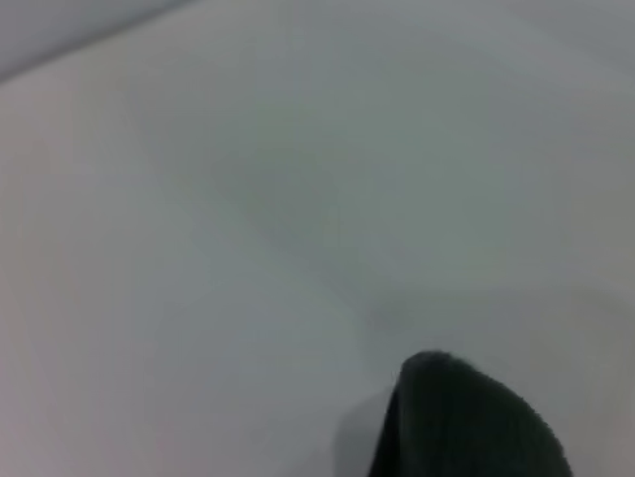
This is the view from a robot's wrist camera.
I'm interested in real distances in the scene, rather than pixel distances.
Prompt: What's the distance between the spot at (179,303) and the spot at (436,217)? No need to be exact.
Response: around 112 mm

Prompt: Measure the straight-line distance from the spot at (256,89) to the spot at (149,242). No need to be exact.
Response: around 105 mm

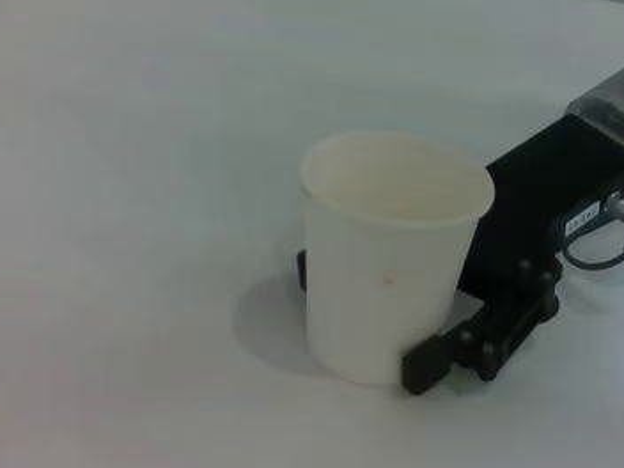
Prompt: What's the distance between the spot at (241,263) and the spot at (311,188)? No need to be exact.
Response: around 100 mm

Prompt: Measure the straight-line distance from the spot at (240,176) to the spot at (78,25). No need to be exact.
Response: around 201 mm

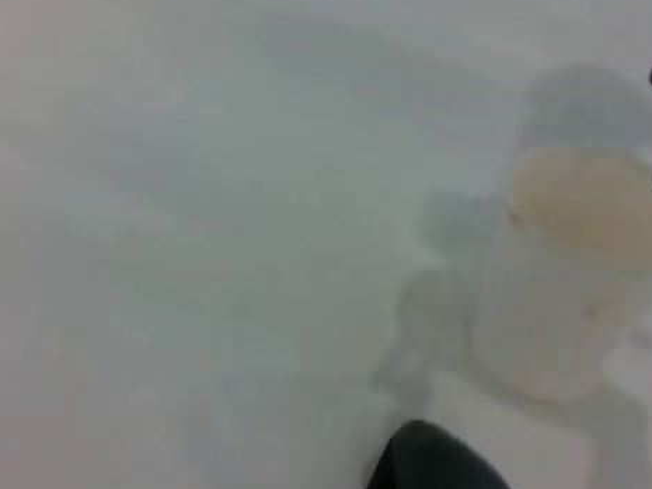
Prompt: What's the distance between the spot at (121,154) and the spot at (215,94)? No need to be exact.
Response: around 81 mm

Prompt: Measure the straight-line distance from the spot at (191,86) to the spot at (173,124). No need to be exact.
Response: around 41 mm

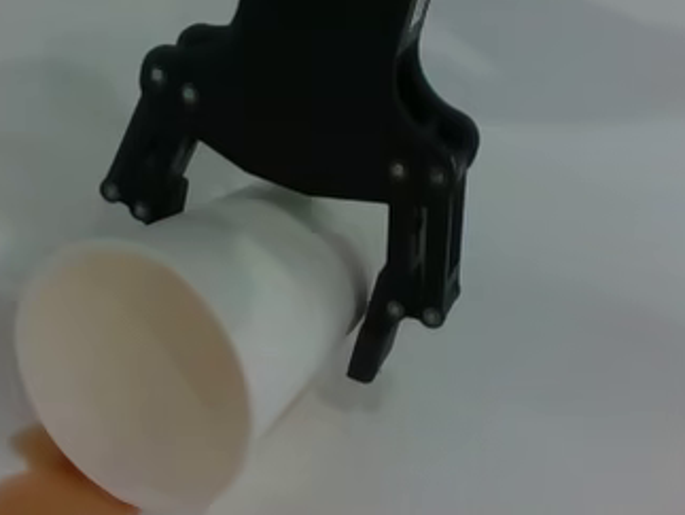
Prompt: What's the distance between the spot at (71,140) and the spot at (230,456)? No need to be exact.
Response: around 183 mm

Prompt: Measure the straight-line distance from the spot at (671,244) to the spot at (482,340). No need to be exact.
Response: around 99 mm

